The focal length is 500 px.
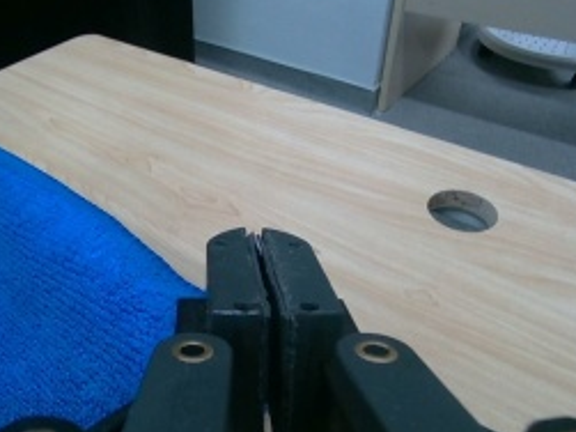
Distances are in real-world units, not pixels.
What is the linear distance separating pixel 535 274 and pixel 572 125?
1494 millimetres

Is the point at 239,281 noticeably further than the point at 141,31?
No

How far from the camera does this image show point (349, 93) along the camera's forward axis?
171.2 centimetres

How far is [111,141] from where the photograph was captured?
1.535 ft

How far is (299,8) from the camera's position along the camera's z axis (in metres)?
1.65

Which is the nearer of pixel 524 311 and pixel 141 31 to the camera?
pixel 524 311

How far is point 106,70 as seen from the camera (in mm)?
588

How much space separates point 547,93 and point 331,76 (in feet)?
2.31

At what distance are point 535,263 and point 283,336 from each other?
0.33m

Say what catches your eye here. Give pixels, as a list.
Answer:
- cloth [1,309]

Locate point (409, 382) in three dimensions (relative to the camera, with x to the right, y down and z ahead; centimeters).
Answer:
(1.5, 2.1, 6.5)

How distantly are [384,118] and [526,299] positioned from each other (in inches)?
54.78

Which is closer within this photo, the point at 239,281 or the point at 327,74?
the point at 239,281

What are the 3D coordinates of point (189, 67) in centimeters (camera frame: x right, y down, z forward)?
(-11.8, -17.6, 59.1)

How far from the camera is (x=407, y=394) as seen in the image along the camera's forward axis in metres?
0.06

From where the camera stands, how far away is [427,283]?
344 mm

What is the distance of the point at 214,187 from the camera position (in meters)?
0.42

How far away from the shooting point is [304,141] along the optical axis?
1.553 feet
